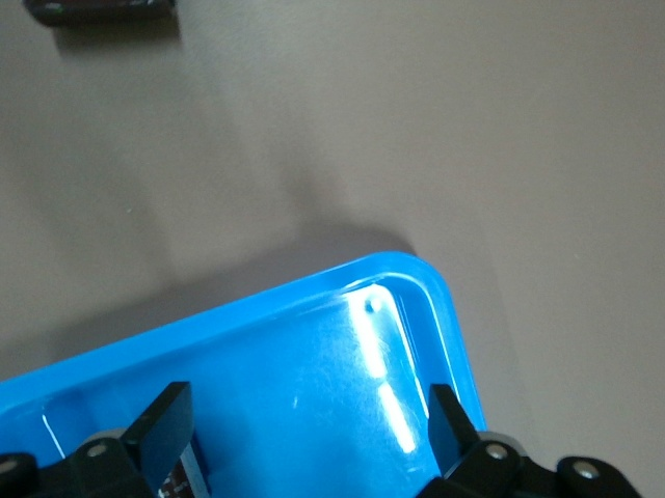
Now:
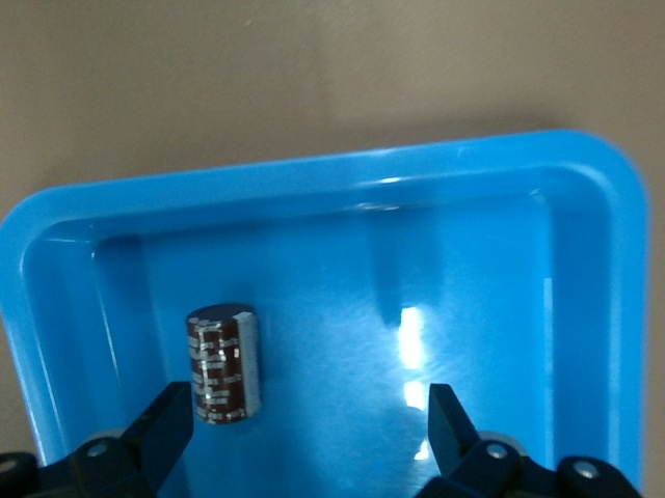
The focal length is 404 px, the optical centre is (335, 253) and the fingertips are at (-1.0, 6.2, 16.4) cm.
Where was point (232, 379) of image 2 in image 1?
[180, 487]
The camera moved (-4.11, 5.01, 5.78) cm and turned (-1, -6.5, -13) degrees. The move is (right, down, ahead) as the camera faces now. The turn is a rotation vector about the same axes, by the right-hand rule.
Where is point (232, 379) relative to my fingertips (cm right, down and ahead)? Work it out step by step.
Match in image 1: (180, 487)
Lens distortion: small
Corrected for the turn = (180, 487) rotated by (1, 6.5, 13) degrees = (187, 435)
Shift in y = 435 - 379 = 56 px
Pixels from centre = 435 - 253 = 182 px
Depth = (focal length * move down - pixels from centre * move ahead) / shift = (404 * 5.01 - 182 * 5.78) / 56 = (2024.04 - 1051.96) / 56 = 972.08 / 56 = 17.4 cm
Right of the camera = (x - centre x) * depth / focal length = (232 - 335) * 17.4 / 404 = -4.4 cm
Down from the camera = (y - centre y) * depth / focal length = (379 - 253) * 17.4 / 404 = 5.4 cm
From the fingertips = (right, down, depth) - fingertips = (-4.4, 5.4, 17.4) - (-1.0, 6.2, 16.4) = (-3.4, -0.8, 1.0) cm
Would the fingertips close on that exact spot? maybe
